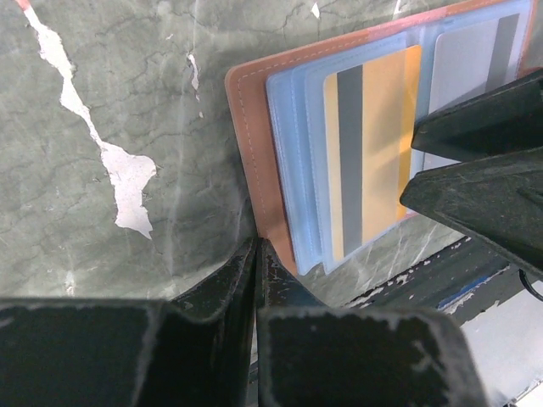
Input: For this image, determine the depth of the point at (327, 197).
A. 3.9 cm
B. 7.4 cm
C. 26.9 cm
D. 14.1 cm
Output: D
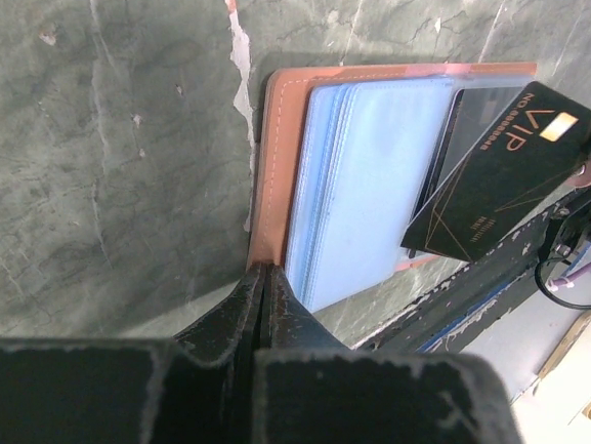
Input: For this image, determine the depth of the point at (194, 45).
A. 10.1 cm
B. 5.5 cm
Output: A
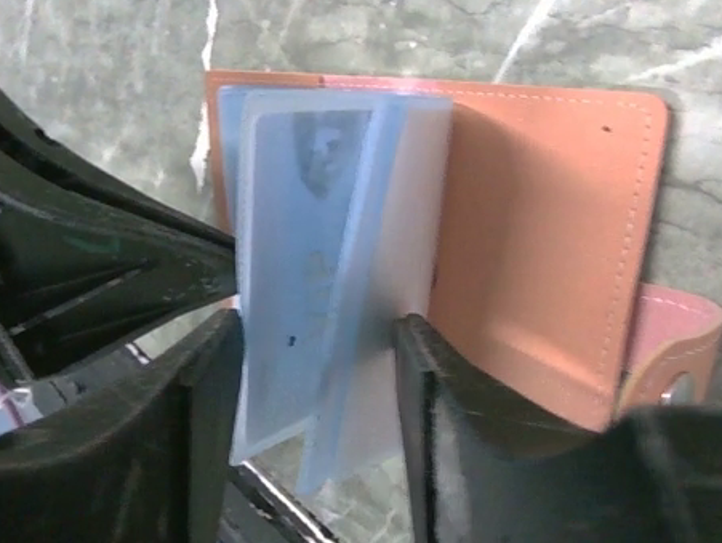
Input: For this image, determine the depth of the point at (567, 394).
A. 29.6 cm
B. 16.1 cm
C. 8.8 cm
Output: B
